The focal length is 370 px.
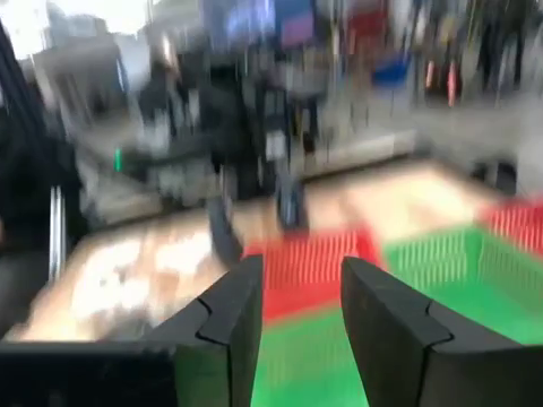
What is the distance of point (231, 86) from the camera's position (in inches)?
21.49

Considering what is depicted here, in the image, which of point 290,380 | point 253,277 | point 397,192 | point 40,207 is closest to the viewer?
point 253,277

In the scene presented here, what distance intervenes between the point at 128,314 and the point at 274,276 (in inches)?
7.61

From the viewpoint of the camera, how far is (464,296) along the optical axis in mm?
374

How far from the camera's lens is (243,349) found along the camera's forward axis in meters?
0.072

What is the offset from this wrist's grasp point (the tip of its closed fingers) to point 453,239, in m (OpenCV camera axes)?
(0.189, 0.020, 0.293)

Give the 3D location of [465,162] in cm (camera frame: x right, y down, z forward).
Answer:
(34.0, -7.2, 64.6)

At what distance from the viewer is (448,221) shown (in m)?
0.516

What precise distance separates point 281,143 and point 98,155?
375 mm

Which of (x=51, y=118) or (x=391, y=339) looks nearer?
(x=391, y=339)

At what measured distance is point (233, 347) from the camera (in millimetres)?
62

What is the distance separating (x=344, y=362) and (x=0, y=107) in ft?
2.505

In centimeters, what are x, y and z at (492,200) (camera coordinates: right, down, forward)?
(32.4, -0.4, 53.9)

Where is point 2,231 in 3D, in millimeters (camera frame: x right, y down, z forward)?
(-562, 58, 757)

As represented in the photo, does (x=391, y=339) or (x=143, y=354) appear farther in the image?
(x=391, y=339)

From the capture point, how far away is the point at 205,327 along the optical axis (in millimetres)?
63

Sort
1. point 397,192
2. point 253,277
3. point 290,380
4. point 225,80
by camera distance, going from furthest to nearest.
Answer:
point 397,192, point 225,80, point 290,380, point 253,277

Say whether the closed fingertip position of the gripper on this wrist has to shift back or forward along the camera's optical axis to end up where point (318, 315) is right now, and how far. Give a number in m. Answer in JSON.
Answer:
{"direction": "forward", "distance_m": 0.196}

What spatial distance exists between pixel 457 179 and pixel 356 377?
445 millimetres

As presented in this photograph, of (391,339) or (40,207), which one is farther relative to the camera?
(40,207)

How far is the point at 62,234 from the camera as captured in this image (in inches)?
26.41

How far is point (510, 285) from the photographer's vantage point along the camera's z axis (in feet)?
1.180

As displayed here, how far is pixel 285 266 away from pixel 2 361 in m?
0.434

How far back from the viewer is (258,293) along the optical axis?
0.285ft

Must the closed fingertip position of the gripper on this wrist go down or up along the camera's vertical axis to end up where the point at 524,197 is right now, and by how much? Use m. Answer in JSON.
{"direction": "up", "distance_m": 0.028}

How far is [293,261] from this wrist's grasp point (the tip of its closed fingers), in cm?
35.4

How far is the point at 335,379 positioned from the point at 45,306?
1.422ft
